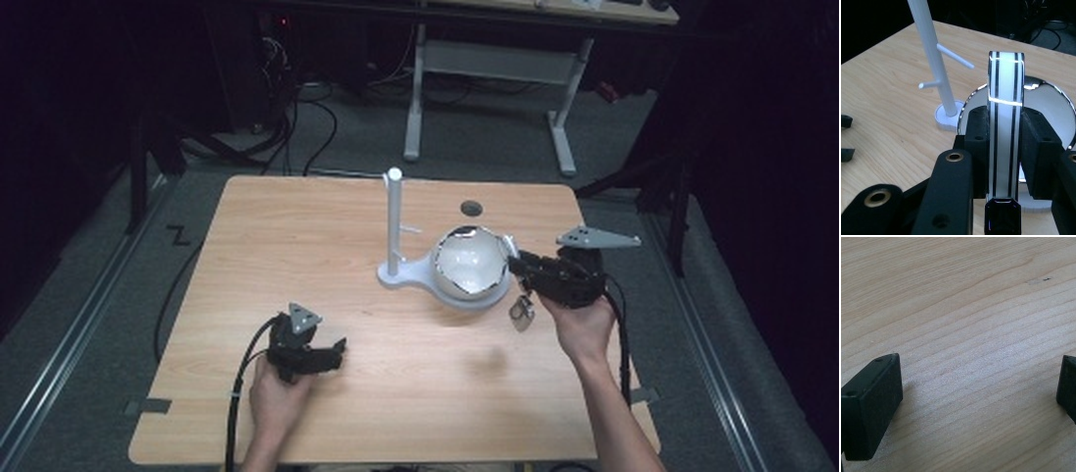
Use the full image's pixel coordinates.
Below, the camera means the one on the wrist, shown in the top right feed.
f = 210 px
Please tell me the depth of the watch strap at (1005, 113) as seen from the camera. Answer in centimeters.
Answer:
I'd estimate 9.0 cm.
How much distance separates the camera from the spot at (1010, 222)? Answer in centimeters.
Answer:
The spot at (1010, 222) sits about 9.1 cm away.
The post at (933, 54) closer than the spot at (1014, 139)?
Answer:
No
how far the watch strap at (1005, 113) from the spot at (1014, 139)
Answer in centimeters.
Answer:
Approximately 1.2 cm.
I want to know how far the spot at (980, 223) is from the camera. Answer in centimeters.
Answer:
I'd say 25.0 cm.
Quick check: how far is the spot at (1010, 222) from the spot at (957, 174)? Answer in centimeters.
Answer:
Best guess: 4.6 cm.
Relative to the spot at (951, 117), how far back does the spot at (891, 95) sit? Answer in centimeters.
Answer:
Close to 9.5 cm.
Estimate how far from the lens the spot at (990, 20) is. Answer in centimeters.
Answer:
Depth: 155.9 cm.
